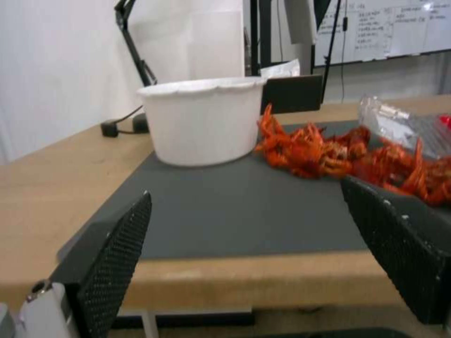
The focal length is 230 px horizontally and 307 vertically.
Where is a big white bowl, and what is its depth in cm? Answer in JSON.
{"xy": [202, 120], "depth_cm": 32.0}
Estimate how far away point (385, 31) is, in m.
2.270
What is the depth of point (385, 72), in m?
2.548
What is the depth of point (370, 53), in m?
2.326
